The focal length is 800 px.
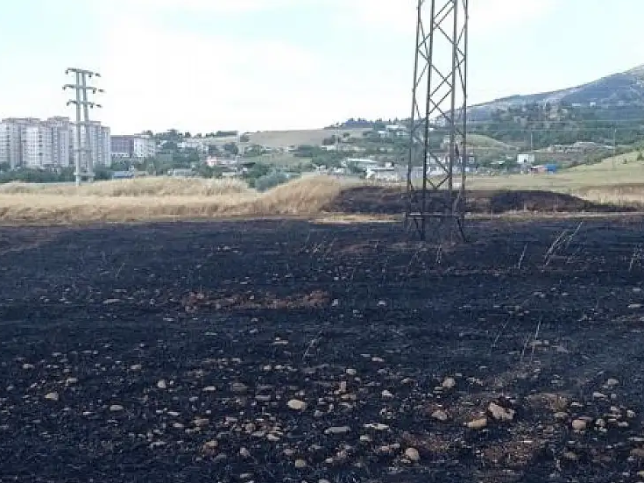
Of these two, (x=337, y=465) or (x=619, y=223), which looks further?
(x=619, y=223)

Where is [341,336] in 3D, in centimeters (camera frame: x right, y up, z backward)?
(23, -113, -956)

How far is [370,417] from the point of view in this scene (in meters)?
6.58

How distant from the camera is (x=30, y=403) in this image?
7082mm

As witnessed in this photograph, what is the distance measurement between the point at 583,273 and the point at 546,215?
49.9 feet

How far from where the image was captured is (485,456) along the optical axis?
18.8 feet

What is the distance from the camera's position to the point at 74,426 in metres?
6.46

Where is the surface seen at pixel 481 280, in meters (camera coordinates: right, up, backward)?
(2.77, -0.67, -13.85)

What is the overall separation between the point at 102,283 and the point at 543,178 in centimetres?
4292

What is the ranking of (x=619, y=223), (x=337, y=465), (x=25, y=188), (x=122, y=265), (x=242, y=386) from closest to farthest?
(x=337, y=465)
(x=242, y=386)
(x=122, y=265)
(x=619, y=223)
(x=25, y=188)

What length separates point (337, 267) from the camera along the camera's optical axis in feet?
50.7

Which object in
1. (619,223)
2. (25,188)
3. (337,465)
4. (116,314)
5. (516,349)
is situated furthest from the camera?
(25,188)

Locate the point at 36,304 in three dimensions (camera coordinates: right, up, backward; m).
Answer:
(-4.27, -0.94, -12.04)

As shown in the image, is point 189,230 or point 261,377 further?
point 189,230

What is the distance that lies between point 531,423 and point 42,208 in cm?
2847

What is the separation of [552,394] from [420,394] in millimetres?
1187

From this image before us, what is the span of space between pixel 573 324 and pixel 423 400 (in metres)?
3.84

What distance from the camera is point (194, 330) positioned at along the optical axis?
9941 mm

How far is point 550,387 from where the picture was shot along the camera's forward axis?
7399mm

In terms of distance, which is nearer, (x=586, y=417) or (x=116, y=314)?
(x=586, y=417)

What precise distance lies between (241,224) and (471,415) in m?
20.4

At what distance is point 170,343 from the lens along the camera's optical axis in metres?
9.29

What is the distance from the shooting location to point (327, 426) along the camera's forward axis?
251 inches
